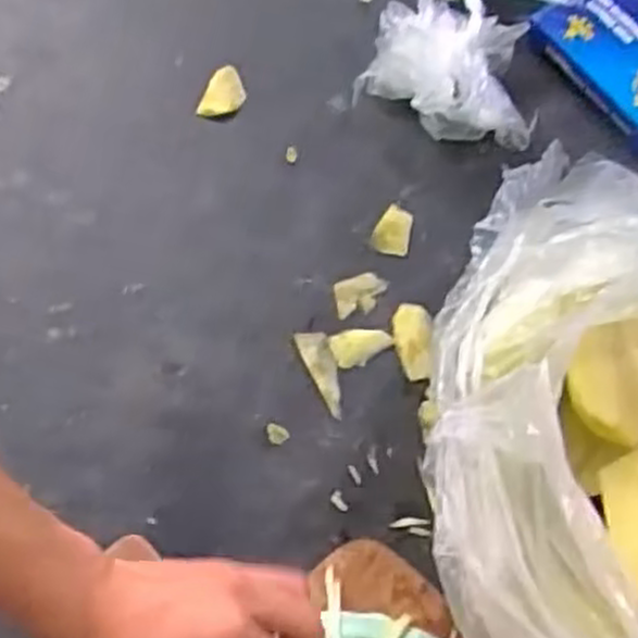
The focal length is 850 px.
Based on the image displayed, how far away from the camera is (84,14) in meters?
0.745

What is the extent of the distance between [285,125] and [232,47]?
12.0cm

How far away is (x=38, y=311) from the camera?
0.603 metres

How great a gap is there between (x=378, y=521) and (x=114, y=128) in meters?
0.369

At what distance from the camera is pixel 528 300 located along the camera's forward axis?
470 millimetres

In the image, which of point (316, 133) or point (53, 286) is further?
point (316, 133)

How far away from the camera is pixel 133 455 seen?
0.571m

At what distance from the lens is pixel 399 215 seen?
0.650 meters

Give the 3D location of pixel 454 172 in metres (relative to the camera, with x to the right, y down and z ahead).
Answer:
(0.108, -0.116, 0.670)

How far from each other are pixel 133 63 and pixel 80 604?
47.3cm

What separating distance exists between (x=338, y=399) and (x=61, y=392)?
0.621 ft

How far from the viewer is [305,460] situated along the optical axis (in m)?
0.578

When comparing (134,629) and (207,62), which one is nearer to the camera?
(134,629)

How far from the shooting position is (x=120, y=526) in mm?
549

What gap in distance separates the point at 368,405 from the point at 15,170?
330 millimetres

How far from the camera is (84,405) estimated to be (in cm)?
58.1

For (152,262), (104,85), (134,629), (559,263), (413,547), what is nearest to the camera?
(134,629)

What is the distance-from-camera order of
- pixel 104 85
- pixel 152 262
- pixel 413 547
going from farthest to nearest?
pixel 104 85 > pixel 152 262 > pixel 413 547

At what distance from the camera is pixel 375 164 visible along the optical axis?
65.9cm

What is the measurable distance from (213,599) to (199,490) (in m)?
0.155

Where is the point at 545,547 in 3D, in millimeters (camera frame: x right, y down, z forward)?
(108, 109, 411)

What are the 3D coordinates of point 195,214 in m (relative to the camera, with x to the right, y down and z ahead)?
(-0.094, -0.079, 0.642)

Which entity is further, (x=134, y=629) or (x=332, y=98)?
(x=332, y=98)
